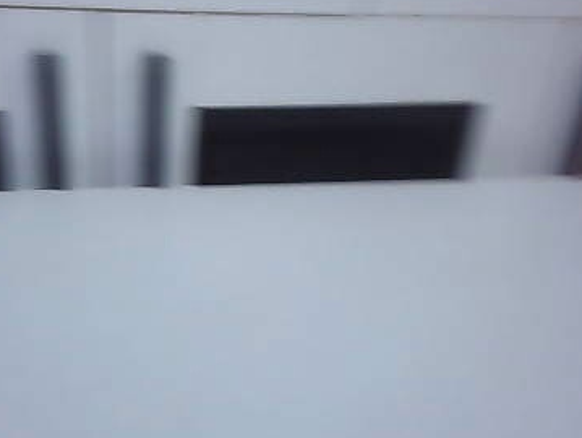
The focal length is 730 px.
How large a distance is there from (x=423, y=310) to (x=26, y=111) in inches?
11.98

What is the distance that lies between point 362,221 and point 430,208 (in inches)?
2.43

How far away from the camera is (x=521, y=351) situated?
0.399 m

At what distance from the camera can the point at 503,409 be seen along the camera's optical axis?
35.5 cm

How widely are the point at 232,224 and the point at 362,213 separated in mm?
97

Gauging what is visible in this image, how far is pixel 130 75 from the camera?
20.67 inches

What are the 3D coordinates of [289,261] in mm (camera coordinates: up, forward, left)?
(-26, 452, 1)

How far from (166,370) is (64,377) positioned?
4.8 cm

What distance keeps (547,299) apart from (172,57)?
0.982ft

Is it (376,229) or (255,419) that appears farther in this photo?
(376,229)

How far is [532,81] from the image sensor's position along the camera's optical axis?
0.660 metres

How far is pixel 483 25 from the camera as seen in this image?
61.4 cm

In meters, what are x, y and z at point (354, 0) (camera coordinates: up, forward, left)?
(0.163, 0.562, -0.047)

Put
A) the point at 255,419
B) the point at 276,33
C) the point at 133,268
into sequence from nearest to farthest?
the point at 255,419, the point at 133,268, the point at 276,33

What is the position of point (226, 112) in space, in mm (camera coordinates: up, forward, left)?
(82, 568, 50)

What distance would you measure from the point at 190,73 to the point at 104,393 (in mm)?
285

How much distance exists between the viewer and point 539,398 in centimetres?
36.6

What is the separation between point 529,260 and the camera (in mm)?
492

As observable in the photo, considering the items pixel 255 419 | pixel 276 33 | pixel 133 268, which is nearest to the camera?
pixel 255 419

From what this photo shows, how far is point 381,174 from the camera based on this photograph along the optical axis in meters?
0.650

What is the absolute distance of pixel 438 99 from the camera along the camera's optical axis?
2.079 feet

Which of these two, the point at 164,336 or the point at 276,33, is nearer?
the point at 164,336

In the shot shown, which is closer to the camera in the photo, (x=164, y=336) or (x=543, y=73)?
(x=164, y=336)
